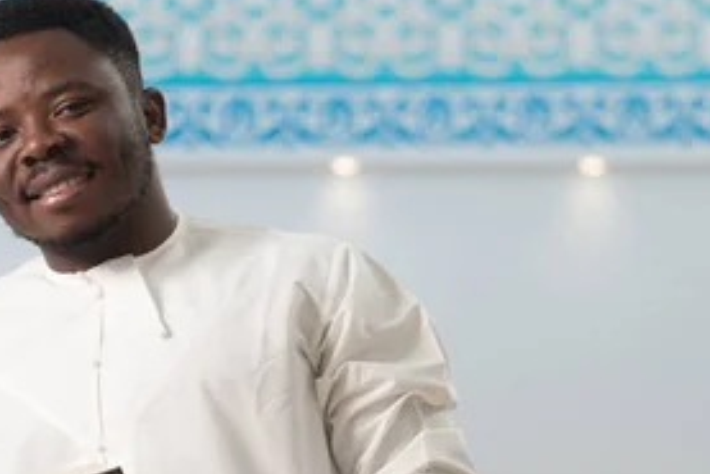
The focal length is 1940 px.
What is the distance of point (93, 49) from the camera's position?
5.74ft

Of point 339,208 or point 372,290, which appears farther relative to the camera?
point 339,208

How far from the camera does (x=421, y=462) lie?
5.35 ft

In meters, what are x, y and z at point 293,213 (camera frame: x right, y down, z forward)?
(-0.17, -0.06, 5.29)

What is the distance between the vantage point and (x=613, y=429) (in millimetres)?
5135

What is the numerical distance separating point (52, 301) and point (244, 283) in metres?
0.19

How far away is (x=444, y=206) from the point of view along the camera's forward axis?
528cm

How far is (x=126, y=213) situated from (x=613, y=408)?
139 inches

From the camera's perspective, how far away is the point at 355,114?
5339 mm

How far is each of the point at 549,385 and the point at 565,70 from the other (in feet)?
2.85

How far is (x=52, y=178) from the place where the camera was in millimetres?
1704

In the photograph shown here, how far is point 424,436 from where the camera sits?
5.40 feet

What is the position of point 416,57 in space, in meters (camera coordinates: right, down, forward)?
(0.17, -0.49, 5.36)

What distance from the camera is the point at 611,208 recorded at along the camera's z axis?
5.24 meters

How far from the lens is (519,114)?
5.31 metres

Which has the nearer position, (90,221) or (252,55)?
(90,221)

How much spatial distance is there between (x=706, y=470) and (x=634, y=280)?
0.54 metres

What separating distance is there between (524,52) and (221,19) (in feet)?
2.76

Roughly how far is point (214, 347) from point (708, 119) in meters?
3.74

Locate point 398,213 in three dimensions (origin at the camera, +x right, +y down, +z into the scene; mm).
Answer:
(119, -63, 5284)
